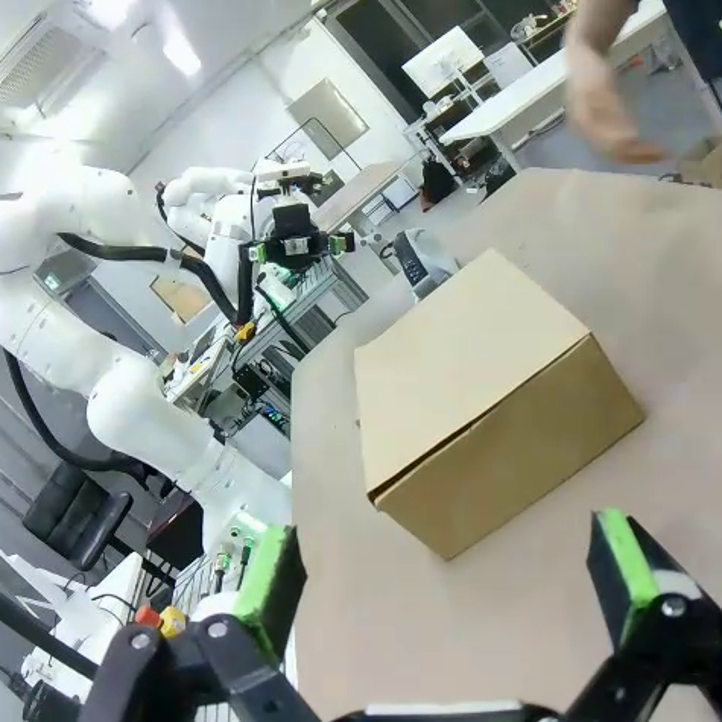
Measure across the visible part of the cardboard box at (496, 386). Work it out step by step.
Actual size ≈ 17.9 cm
Edge pixels: (366, 484), (580, 324)
Size in the image = √((580 - 366)² + (484 - 324)²) = 267 px
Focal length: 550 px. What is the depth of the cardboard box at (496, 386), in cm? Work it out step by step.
Depth = focal length · actual size / size in the image = 550 · 17.9 / 267 = 36.9 cm
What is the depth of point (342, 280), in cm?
254.4
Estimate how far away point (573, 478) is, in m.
0.373
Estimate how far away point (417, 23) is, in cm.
533.6
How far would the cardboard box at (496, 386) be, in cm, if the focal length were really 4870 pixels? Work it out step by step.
Depth = focal length · actual size / size in the image = 4870 · 17.9 / 267 = 326.5 cm
